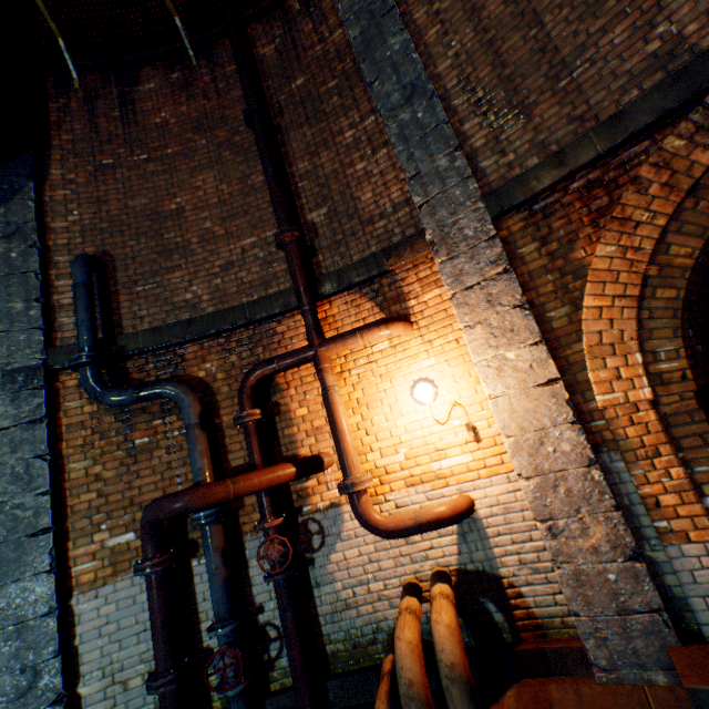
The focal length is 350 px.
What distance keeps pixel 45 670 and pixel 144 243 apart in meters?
4.86

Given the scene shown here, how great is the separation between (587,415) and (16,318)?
20.9 ft

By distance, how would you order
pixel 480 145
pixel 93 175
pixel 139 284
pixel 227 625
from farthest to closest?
pixel 93 175, pixel 139 284, pixel 480 145, pixel 227 625

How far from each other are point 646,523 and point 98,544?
5411 millimetres

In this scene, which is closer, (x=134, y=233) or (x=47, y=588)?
(x=47, y=588)

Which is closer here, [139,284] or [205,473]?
[205,473]

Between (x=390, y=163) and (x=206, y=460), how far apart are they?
4214 millimetres

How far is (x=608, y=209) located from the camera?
327cm

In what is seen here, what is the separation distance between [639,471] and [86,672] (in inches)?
219

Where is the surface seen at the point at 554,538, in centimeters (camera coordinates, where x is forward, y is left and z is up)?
(314, -177, -163)

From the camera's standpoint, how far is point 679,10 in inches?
116

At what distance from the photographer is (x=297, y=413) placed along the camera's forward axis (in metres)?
4.30

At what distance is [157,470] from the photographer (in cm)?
420

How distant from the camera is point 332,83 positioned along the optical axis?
5.05 metres

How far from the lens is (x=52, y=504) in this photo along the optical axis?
380cm

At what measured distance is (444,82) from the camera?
14.0 feet

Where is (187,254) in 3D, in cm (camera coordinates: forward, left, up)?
(497, 234, 141)

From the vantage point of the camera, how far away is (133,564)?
12.8ft

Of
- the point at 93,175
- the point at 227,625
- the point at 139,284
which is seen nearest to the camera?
the point at 227,625

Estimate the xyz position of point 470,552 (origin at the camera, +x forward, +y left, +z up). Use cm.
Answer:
(356, -116, -199)

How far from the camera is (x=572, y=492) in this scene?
3109 millimetres

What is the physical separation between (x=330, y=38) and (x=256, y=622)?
7660mm

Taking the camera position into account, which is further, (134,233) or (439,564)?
(134,233)
